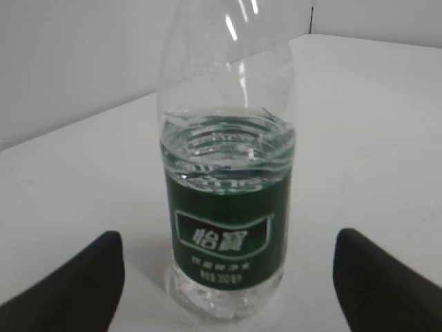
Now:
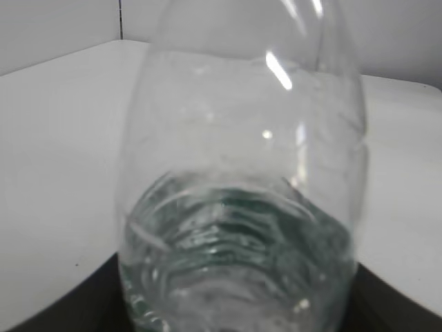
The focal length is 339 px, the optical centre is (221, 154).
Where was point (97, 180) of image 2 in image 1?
[330, 139]
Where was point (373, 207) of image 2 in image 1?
out of view
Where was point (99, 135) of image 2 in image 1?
[320, 110]
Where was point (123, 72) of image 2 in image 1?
[322, 63]
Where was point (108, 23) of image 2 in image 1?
[303, 22]
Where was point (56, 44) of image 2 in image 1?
[267, 41]
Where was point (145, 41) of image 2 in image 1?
[333, 36]
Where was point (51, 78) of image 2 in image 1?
[267, 67]
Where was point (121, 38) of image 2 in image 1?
[310, 33]
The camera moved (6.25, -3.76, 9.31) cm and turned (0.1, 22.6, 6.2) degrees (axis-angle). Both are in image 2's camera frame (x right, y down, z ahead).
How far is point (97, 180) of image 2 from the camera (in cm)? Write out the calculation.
In image 1: (330, 139)
Lens distortion: small
Corrected for the turn = (330, 139) rotated by (-0.1, -22.6, -6.2) degrees = (191, 136)
Disparity in x = 191 - 97 = 94 px
Pixels from centre = 191 - 221 = -30 px
Depth = (focal length * move right - pixels from centre * move ahead) / disparity = (339 * 6.25 - (-30) * 9.31) / 94 = (2118.75 - (-279.3)) / 94 = 2398.05 / 94 = 25.5 cm
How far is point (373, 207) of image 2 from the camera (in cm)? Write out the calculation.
In image 1: out of view, so can't triangulate
Depth ≈ 26.0 cm
